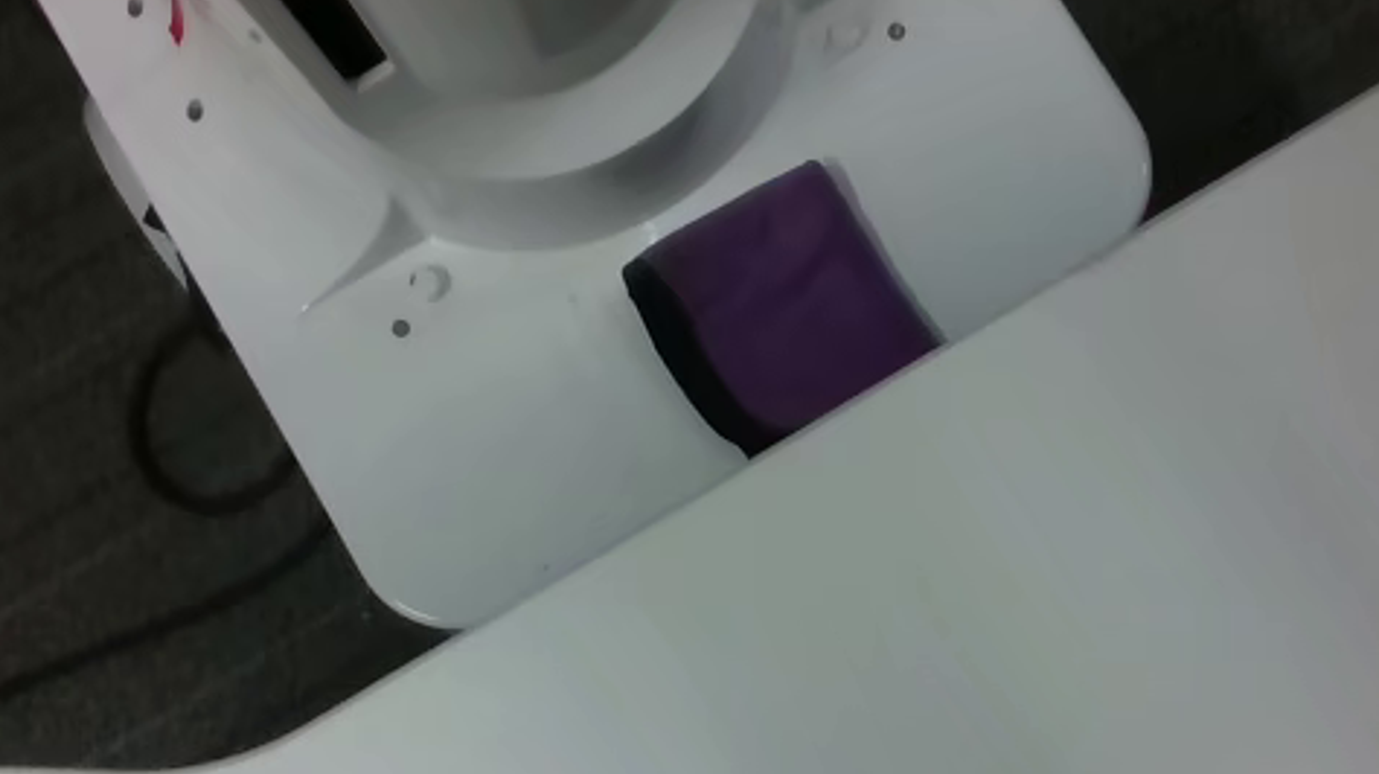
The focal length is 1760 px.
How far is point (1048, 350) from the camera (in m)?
0.26
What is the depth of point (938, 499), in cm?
25.6
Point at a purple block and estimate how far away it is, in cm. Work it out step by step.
Position in the image: (781, 298)
Edges: (673, 369), (877, 246)
Size in the image = √((877 - 673)² + (369 - 246)²) = 238 px
Actual size ≈ 10.4 cm
Depth = focal length × actual size / size in the image = 1760 × 10.4 / 238 = 76.9 cm
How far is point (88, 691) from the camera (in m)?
1.09
